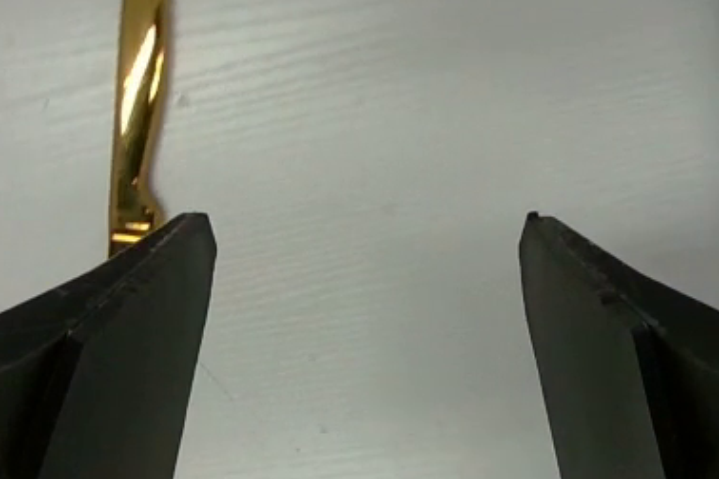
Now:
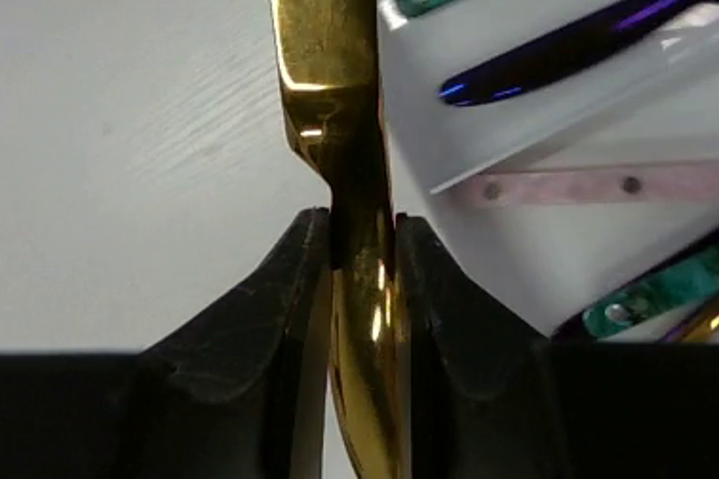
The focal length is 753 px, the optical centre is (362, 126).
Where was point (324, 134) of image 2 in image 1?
moved
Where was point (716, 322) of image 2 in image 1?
out of view
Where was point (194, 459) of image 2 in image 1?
on the gripper
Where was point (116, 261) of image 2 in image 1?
[354, 366]
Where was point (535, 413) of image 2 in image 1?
on the gripper
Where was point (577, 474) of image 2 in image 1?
on the gripper
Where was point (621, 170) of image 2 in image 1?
out of view
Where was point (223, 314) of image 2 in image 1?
on the gripper
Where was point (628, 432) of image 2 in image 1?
on the gripper
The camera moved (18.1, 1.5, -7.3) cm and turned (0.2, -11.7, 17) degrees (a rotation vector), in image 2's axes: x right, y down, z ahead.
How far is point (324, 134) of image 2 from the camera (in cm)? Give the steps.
In image 1: it moved, so can't triangulate
Depth ≈ 12.8 cm
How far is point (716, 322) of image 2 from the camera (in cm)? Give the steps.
In image 1: out of view, so can't triangulate
Depth ≈ 24.5 cm
